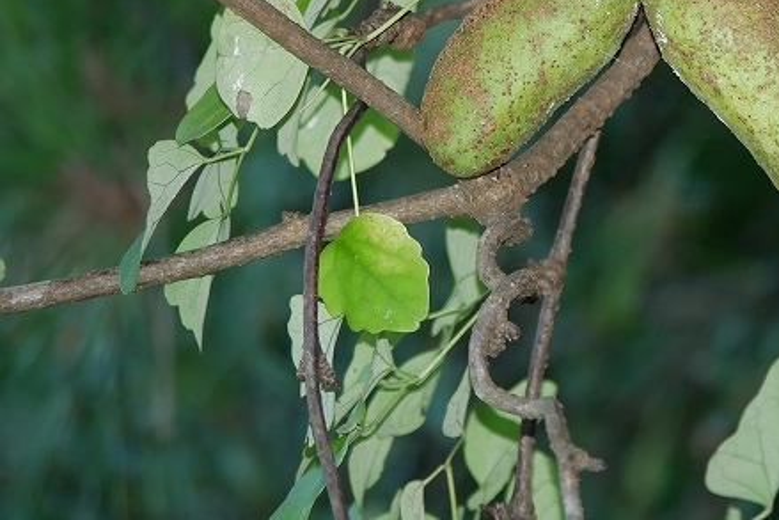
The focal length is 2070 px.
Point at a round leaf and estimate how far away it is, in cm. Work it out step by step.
Pixel: (375, 275)
Edges: (348, 222), (403, 330)
Size in pixels = √((403 - 348)² + (330 - 222)²) = 121 px
Actual size ≈ 2.8 cm
Distance = focal length · actual size / size in pixels = 2070 · 2.8 / 121 = 47.9 cm
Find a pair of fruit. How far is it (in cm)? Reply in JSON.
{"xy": [700, 48], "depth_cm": 45.9}
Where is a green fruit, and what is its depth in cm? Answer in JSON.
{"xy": [774, 82], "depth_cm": 45.5}
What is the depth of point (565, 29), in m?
0.456
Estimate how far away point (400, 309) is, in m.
0.473
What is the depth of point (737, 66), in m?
0.456
